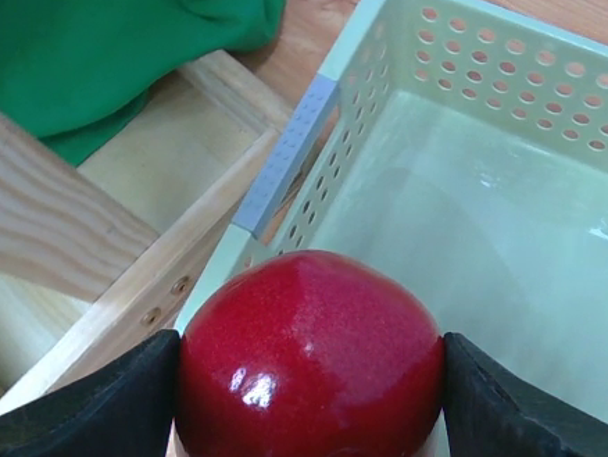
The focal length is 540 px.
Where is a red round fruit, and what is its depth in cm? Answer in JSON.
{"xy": [313, 370], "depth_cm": 11.5}
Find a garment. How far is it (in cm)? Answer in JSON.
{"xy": [58, 32], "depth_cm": 27.9}
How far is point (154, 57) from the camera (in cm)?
29.0
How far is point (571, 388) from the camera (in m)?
0.28
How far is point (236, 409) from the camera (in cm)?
11.7
